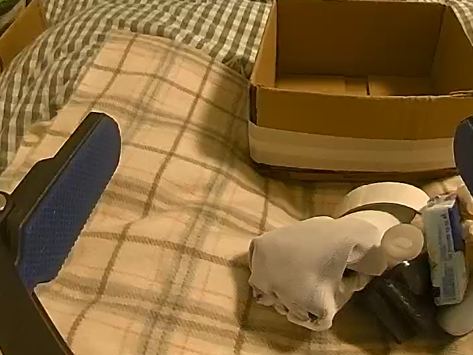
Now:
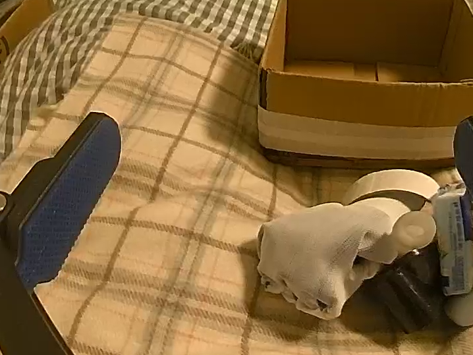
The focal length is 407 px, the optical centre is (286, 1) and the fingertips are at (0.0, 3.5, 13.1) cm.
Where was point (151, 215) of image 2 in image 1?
[144, 230]
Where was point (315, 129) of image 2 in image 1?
[305, 143]
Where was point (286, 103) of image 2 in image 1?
[276, 118]
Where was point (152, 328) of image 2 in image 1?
[145, 340]
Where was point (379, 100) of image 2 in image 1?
[368, 114]
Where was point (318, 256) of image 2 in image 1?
[307, 268]
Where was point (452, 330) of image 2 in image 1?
[444, 340]
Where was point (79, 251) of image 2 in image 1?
[73, 265]
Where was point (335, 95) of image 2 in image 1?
[325, 109]
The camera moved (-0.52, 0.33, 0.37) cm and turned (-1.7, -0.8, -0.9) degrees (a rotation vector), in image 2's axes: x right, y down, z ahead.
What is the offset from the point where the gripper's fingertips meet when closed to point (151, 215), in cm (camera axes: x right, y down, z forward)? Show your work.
Same point in image 1: (144, 230)
Lens distortion: too large to triangulate
Depth by eye ≈ 24.1 cm
Right of the camera ≈ -9.3 cm
Down from the camera ≈ 14.7 cm
Offset = (right, down, depth) - fingertips = (-9.3, 14.7, 24.1) - (0.0, 3.5, 13.1) = (-9.3, 11.2, 11.0) cm
Would the fingertips close on that exact spot? no
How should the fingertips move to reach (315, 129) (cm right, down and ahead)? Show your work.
Same point in image 1: (305, 143)
Lens distortion: small
With the camera's turn undone = (305, 143) rotated by (1.7, 0.8, 0.9) degrees = (308, 130)
Parallax in x = 308 - 315 = -7 px, too small to triangulate
Depth by eye ≈ 34.1 cm
Right of the camera ≈ 2.5 cm
Down from the camera ≈ 11.1 cm
Offset = (right, down, depth) - fingertips = (2.5, 11.1, 34.1) - (0.0, 3.5, 13.1) = (2.5, 7.6, 21.0) cm
Would the fingertips close on that exact spot? no
